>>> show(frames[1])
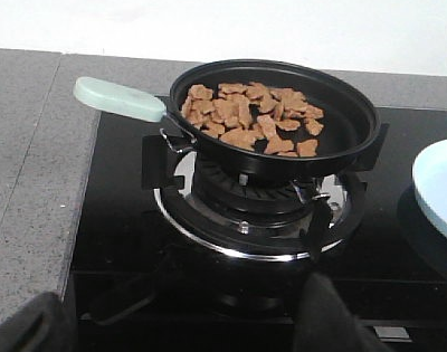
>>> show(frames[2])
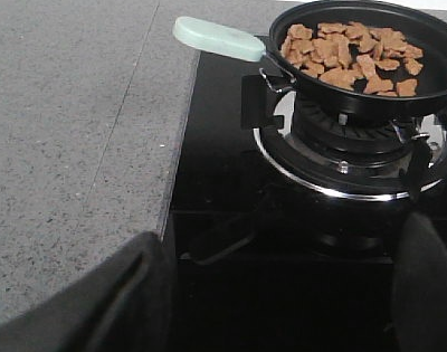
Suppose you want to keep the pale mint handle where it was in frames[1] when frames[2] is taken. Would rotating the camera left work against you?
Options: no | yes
yes
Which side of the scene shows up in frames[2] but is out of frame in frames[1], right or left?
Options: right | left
left
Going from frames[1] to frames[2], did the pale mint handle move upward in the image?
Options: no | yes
yes
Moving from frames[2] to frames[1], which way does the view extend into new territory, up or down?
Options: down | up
up
